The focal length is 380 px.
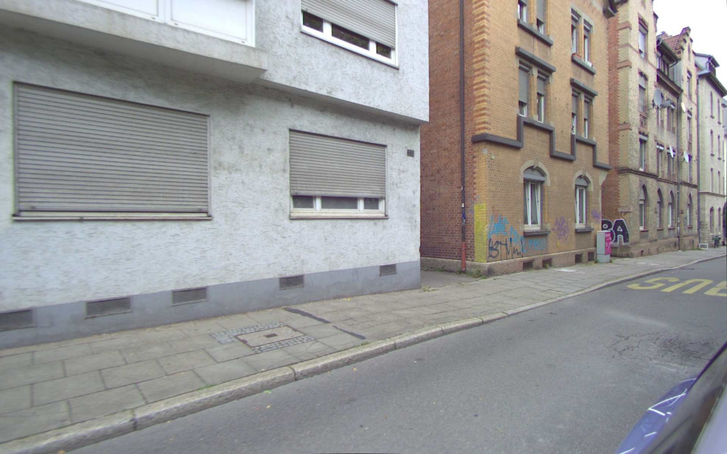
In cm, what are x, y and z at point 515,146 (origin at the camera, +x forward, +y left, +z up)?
(1199, -501, 233)

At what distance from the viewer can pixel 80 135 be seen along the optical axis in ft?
15.6

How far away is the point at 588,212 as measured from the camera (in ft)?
53.2

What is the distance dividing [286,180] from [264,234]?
999 mm

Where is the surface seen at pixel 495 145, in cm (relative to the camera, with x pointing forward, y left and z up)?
(1118, -407, 223)

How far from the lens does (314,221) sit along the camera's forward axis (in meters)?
7.03

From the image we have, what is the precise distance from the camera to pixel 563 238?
14209 mm

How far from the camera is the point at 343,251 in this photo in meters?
7.48

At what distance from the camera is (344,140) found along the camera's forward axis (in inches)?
296

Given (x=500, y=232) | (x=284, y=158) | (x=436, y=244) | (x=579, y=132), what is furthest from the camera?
(x=579, y=132)

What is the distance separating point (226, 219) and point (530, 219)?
10.8 m

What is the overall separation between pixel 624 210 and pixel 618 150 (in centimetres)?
310

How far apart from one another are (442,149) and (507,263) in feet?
13.2

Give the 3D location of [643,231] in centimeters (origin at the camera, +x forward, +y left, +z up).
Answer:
(2060, -1562, -47)

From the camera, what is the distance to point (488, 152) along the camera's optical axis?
11.0 meters

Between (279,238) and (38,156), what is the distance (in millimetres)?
3361

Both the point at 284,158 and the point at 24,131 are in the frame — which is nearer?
the point at 24,131

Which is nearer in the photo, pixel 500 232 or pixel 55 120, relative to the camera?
pixel 55 120

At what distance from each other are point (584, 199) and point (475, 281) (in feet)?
31.1

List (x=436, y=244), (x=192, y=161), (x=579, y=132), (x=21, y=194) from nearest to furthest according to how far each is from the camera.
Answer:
1. (x=21, y=194)
2. (x=192, y=161)
3. (x=436, y=244)
4. (x=579, y=132)

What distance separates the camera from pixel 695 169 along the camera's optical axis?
29.0 metres

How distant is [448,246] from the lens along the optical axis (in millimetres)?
12042

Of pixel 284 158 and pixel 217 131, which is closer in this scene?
pixel 217 131
